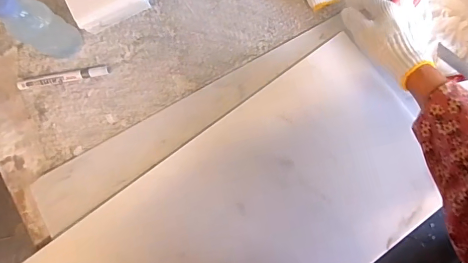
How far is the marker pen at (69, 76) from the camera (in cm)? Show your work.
Edge pixels: (17, 86), (109, 69)
Physical size across the line of sight ≈ 15.0 cm
Size in pixels = sqrt((109 - 17)^2 + (86 - 69)^2) = 94 px
Focal length ≈ 370 px
Depth = focal length * physical size / size in pixels = 370 * 15.0 / 94 = 59.0 cm
